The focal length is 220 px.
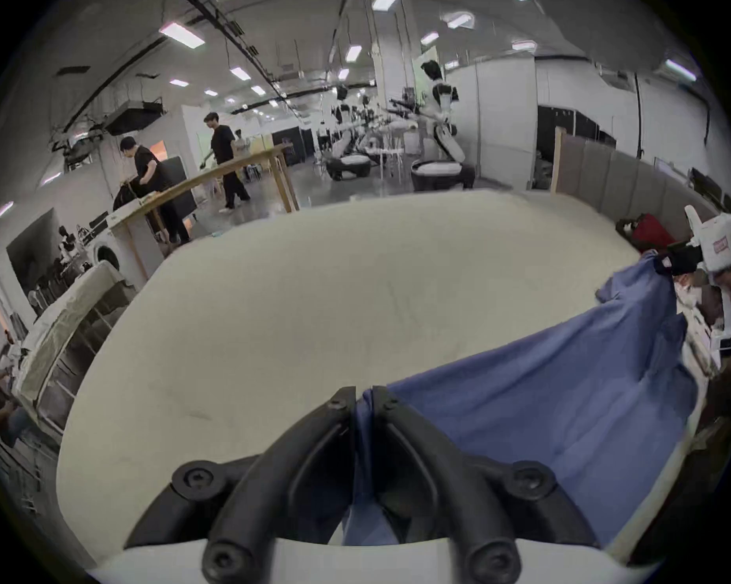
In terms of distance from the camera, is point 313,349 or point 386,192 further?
point 386,192

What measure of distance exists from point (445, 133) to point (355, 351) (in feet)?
8.310

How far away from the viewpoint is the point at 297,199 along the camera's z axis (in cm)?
285.2

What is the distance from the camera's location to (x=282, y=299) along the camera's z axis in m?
0.421

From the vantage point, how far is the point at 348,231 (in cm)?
63.6

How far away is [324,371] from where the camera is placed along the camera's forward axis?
291mm

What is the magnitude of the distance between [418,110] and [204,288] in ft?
7.359

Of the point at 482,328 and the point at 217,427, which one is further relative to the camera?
the point at 482,328

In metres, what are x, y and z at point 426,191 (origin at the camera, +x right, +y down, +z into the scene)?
(0.662, -1.082, 2.198)

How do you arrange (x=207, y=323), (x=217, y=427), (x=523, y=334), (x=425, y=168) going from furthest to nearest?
1. (x=425, y=168)
2. (x=207, y=323)
3. (x=523, y=334)
4. (x=217, y=427)

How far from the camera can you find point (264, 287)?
0.463 m

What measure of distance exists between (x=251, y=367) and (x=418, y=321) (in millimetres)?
270

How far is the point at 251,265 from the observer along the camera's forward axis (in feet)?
1.804

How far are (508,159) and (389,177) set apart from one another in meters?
1.767

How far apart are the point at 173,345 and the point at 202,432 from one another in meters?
0.232

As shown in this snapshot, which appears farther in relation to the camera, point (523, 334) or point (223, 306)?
point (223, 306)

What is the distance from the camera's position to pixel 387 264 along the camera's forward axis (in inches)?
18.75

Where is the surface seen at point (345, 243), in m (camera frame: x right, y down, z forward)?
(-0.052, -0.127, 0.575)

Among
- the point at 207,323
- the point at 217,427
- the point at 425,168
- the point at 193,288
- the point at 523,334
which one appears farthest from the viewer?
the point at 425,168

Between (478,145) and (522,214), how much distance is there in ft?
9.080

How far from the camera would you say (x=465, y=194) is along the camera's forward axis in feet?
2.852

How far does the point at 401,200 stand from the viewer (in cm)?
82.7

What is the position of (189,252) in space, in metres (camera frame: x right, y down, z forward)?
(-0.709, -0.160, 0.717)
